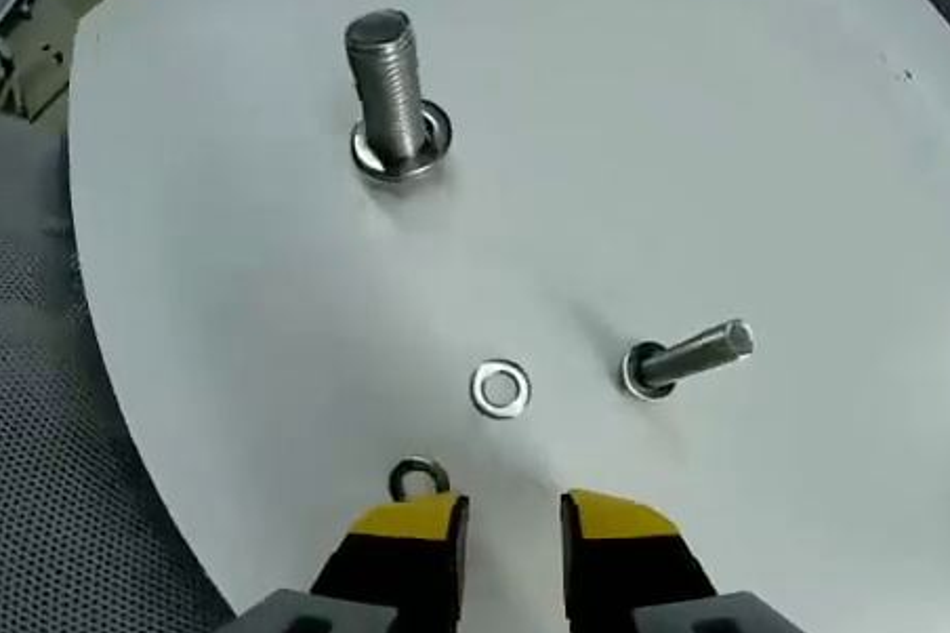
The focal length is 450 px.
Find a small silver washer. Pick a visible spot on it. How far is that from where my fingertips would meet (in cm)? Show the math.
Where the fingertips would meet: pixel (535, 480), depth ≈ 12.8 cm
Small silver washer: pixel (497, 366), depth ≈ 14.2 cm
Ahead = object depth - fingertip depth = 14.2 - 12.8 = 1.4 cm
Right of the fingertips ≈ -1.2 cm
Down from the fingertips ≈ -3.4 cm
Distance = √(ahead² + right² + down²) = √(1.4² + (-1.2)² + (-3.4)²) = 3.9 cm
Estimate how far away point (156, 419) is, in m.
0.13
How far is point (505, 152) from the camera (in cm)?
16.6
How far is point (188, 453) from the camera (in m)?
0.12
